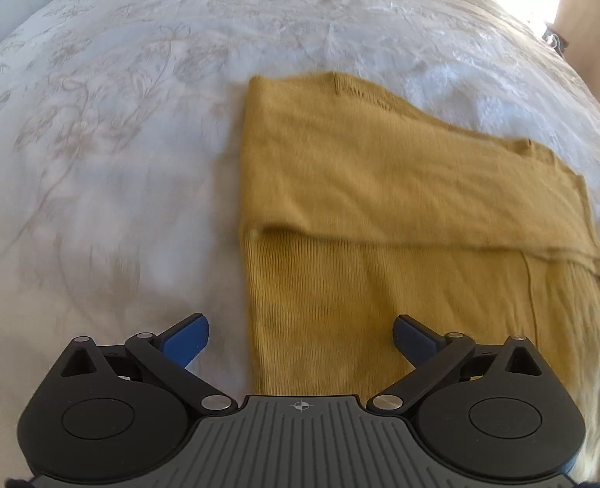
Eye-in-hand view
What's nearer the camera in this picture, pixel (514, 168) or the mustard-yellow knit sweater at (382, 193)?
That would be the mustard-yellow knit sweater at (382, 193).
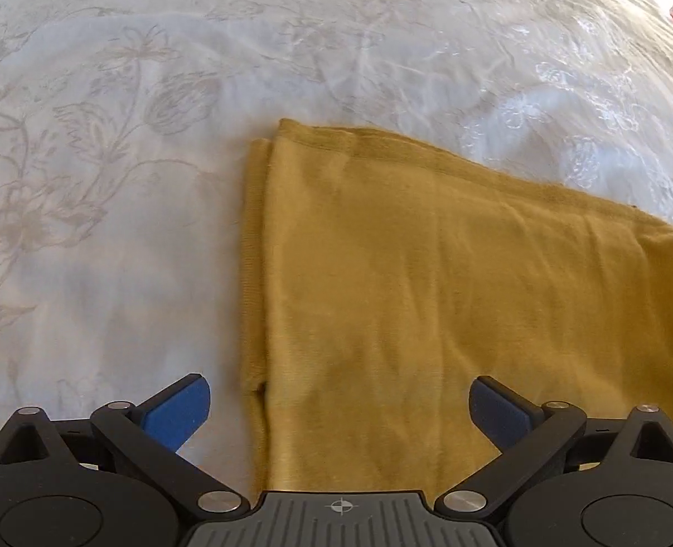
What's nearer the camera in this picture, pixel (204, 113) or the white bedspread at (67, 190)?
That would be the white bedspread at (67, 190).
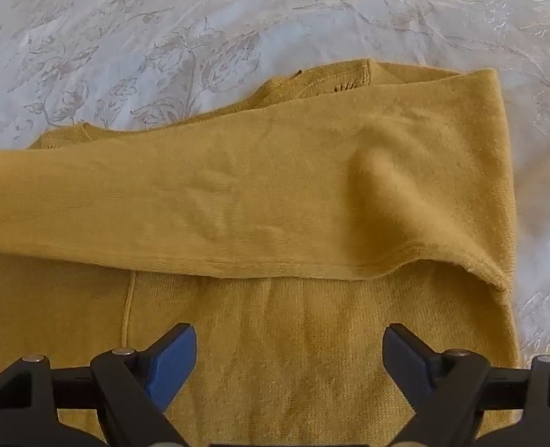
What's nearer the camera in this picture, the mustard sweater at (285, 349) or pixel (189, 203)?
That would be the mustard sweater at (285, 349).
